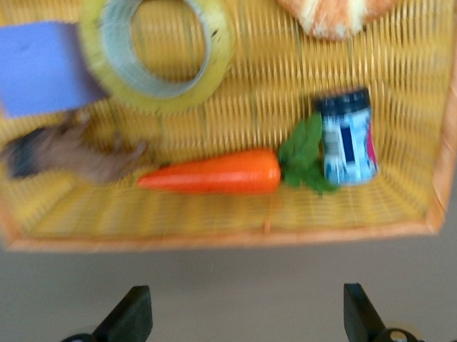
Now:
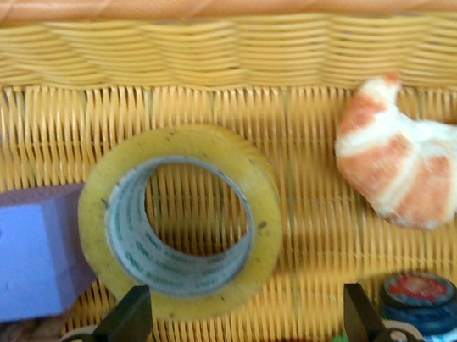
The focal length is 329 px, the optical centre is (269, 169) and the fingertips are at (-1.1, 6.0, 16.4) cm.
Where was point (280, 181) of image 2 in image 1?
[234, 16]
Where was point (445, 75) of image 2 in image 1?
out of view
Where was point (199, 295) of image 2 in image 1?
[173, 95]
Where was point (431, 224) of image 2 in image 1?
[340, 28]
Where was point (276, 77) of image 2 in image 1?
out of view
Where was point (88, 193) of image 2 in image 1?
[83, 16]
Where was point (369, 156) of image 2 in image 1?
out of view
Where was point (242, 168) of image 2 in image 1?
out of view
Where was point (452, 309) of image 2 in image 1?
[360, 97]
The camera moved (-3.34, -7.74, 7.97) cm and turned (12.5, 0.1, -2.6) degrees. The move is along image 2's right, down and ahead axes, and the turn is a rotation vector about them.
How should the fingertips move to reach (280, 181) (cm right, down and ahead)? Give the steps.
Match in image 1: (234, 16)
Lens distortion: small
With the camera's turn undone = (234, 16) rotated by (-12.5, -0.1, 2.6) degrees = (241, 95)
Shift in y = 95 - 181 = -86 px
Pixels from centre = 95 - 169 = -74 px
Depth = (focal length · move down - pixels from centre · move ahead) / shift = (329 · (-7.74) - (-74) · 7.97) / (-86) = (-2546.46 - (-589.78)) / (-86) = -1956.68 / (-86) = 22.8 cm
Right of the camera = (x - centre x) · depth / focal length = (280 - 269) · 22.8 / 329 = 0.8 cm
Down from the camera = (y - centre y) · depth / focal length = (181 - 169) · 22.8 / 329 = 0.8 cm
From the fingertips = (right, down, depth) - fingertips = (0.8, 0.8, 22.8) - (-1.1, 6.0, 16.4) = (1.9, -5.2, 6.4) cm
Would closing now pinch that exact spot? no
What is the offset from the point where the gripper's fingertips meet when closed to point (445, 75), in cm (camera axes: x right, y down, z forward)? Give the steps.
Match in image 1: out of view, so can't triangulate
Estimated depth ≈ 18.8 cm
Right of the camera = (x - centre x) · depth / focal length = (445 - 269) · 18.8 / 329 = 10.1 cm
Down from the camera = (y - centre y) · depth / focal length = (75 - 169) · 18.8 / 329 = -5.4 cm
From the fingertips = (right, down, depth) - fingertips = (10.1, -5.4, 18.8) - (-1.1, 6.0, 16.4) = (11.2, -11.4, 2.4) cm
Would closing now pinch that exact spot? no
